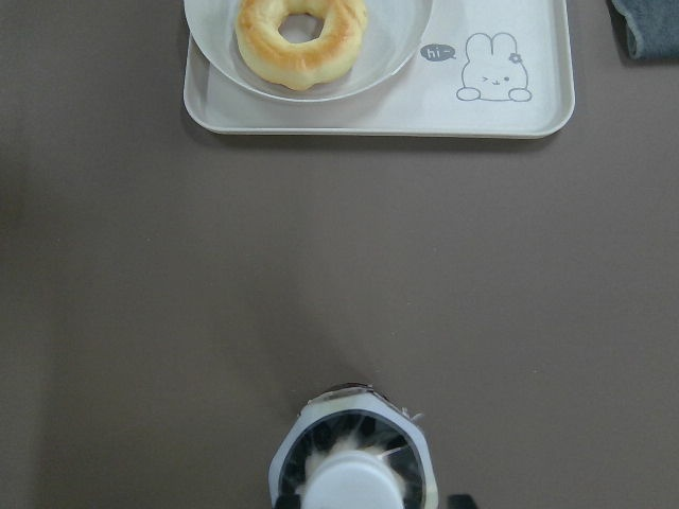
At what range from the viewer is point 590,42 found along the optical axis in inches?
16.02

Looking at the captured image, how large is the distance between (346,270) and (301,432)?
16.7 centimetres

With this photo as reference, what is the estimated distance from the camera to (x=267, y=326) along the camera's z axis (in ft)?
1.182

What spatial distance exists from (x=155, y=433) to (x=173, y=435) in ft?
0.042

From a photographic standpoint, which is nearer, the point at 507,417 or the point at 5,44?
the point at 507,417

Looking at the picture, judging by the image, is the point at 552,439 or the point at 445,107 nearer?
the point at 552,439

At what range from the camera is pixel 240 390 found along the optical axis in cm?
35.1

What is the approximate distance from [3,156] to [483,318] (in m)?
0.395

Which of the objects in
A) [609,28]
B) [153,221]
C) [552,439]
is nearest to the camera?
[552,439]

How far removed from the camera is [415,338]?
1.167 feet

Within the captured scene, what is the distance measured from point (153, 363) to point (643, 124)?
1.371 feet

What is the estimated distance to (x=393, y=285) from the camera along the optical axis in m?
0.365

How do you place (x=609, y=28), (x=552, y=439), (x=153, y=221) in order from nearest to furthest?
(x=552, y=439)
(x=153, y=221)
(x=609, y=28)

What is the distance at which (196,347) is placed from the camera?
35.8 cm

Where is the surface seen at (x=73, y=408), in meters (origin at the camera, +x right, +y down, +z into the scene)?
(-0.189, 0.108, 0.350)

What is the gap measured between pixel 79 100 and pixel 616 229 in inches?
17.20

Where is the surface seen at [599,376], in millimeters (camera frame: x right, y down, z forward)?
(183, 85, 348)

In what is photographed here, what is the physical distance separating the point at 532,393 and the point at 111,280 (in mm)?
316

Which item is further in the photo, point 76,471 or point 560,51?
point 560,51

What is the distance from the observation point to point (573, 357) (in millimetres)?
351

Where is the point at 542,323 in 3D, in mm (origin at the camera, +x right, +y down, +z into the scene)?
(146, 48, 357)

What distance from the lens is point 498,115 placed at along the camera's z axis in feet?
1.284

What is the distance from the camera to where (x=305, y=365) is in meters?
0.353
